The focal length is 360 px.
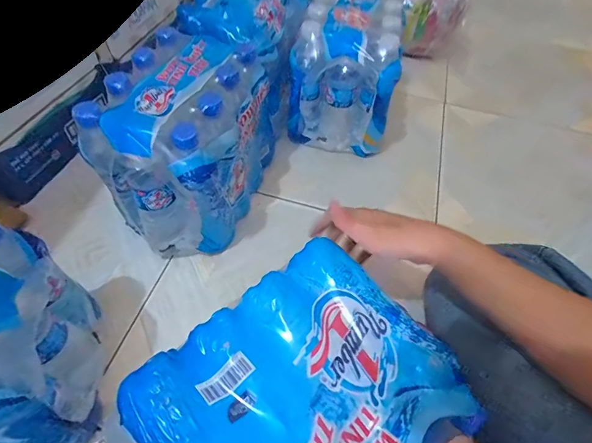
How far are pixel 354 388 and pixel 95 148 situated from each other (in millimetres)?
402

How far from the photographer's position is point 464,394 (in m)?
0.313

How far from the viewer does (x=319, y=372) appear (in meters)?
0.311

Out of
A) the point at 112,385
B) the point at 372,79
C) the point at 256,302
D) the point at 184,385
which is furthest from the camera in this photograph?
the point at 372,79

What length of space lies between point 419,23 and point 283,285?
0.799m

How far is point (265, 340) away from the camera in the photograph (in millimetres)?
321

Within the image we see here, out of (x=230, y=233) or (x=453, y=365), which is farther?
(x=230, y=233)

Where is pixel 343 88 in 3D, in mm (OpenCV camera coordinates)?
(82, -227, 606)

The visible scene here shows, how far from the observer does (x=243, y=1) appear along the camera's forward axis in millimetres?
583

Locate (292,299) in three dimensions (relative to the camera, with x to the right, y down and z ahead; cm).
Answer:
(-0.3, 7.5, 34.3)

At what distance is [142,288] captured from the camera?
1.687 feet

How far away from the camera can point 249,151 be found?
1.793 feet

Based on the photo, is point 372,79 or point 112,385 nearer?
point 112,385

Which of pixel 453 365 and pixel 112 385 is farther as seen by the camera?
pixel 112 385

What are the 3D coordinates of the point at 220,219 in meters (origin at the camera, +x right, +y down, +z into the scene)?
(-0.110, -0.004, 0.519)

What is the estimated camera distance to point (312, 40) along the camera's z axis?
563 millimetres

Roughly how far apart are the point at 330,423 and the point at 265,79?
0.462 meters

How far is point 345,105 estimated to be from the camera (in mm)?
633

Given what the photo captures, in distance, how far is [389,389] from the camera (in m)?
0.308

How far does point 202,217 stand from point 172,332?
162 millimetres

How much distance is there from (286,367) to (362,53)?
471 millimetres

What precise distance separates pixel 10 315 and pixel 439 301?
449mm

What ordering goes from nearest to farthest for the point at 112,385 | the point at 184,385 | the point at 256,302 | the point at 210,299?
the point at 184,385 < the point at 256,302 < the point at 112,385 < the point at 210,299
